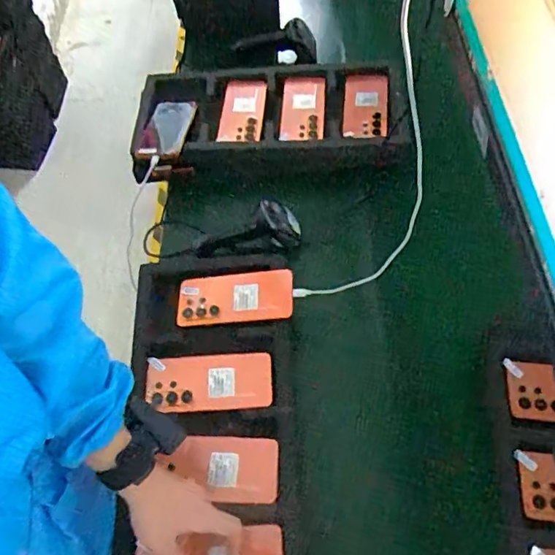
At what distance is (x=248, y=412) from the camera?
0.70 meters

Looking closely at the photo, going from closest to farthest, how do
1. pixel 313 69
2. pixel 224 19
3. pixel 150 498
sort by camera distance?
pixel 150 498, pixel 313 69, pixel 224 19

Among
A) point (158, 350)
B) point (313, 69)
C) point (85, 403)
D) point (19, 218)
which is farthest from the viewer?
point (313, 69)

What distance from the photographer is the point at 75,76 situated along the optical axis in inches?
97.10

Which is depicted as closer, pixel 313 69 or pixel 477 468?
pixel 477 468

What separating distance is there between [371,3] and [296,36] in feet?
0.91

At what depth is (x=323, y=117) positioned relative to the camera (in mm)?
987

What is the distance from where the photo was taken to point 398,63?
1.33 meters

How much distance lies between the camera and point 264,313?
2.465 ft

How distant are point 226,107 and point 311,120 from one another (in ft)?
0.53

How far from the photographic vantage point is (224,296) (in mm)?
779

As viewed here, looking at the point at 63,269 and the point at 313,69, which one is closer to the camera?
the point at 63,269

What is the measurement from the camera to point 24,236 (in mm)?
421

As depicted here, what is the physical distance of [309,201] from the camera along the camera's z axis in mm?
928

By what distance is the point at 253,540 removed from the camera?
0.62 meters

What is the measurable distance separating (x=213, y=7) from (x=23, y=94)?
120.9cm

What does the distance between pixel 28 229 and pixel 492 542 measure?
609 mm

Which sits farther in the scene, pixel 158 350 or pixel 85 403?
pixel 158 350

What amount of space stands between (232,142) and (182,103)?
0.15 metres

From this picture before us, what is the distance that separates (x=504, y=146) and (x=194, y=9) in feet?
3.27

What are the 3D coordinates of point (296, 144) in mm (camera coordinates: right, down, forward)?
(34, -243, 958)

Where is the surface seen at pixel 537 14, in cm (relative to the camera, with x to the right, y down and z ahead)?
(19.5, -19.7, 39.4)

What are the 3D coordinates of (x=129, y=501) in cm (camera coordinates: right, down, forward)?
(-14.5, 22.0, 51.6)
